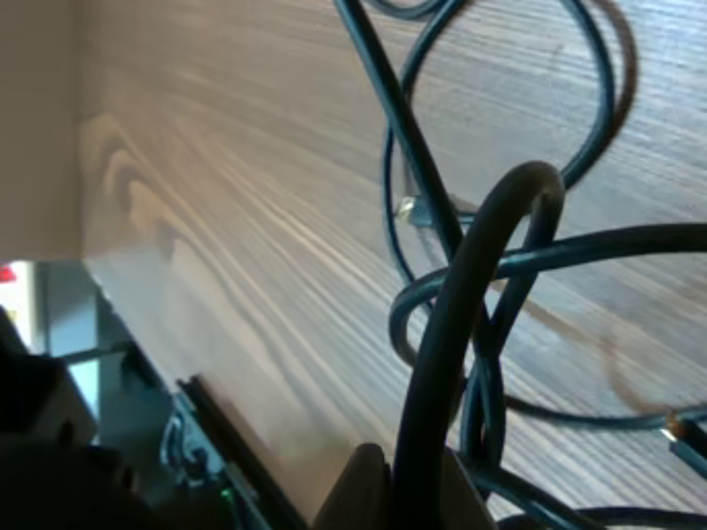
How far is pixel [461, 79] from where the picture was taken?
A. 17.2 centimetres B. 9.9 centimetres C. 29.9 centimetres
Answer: C.
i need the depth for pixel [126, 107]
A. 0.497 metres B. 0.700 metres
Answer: B.
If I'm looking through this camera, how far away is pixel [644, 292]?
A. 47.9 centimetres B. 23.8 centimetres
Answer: B.
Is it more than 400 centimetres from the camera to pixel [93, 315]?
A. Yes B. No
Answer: B.
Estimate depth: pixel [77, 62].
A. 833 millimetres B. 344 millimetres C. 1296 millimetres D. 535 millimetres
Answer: A.
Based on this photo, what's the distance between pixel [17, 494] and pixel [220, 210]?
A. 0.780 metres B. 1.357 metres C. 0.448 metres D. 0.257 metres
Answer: C.
